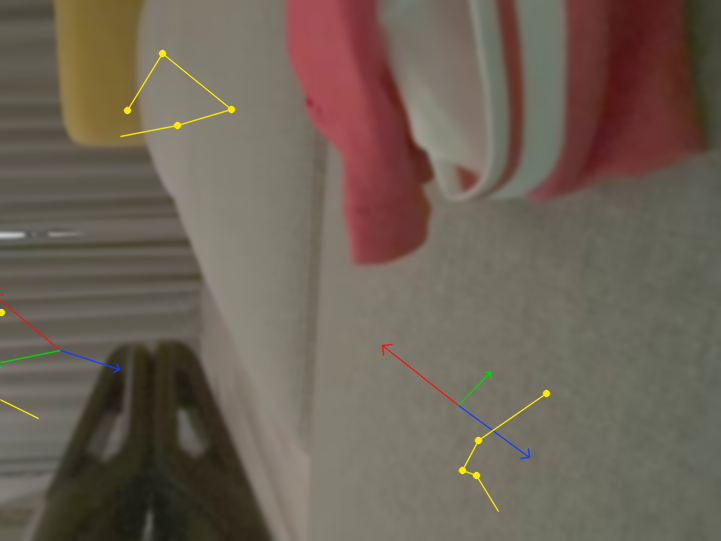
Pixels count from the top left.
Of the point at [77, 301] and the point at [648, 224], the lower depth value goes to the point at [648, 224].
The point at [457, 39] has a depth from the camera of 16.4 cm.
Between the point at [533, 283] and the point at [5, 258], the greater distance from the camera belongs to the point at [5, 258].
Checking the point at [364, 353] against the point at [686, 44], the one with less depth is the point at [686, 44].
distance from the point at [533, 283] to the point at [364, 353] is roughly 12.7 cm
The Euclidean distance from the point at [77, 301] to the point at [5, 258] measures 45.2 cm.
